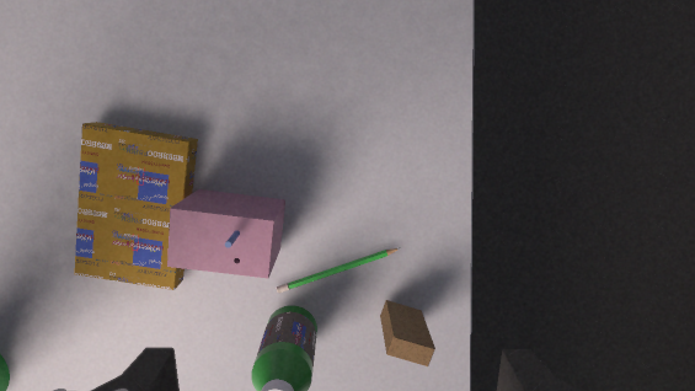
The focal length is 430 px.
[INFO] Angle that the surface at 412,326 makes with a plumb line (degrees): 0
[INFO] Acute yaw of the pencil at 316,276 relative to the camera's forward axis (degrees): 73
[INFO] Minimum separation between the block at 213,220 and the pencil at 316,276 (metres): 0.039
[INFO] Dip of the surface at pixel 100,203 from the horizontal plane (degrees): 0
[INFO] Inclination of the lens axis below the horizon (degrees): 77
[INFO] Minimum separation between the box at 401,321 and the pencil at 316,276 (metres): 0.050
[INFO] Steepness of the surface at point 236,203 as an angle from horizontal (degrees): 90
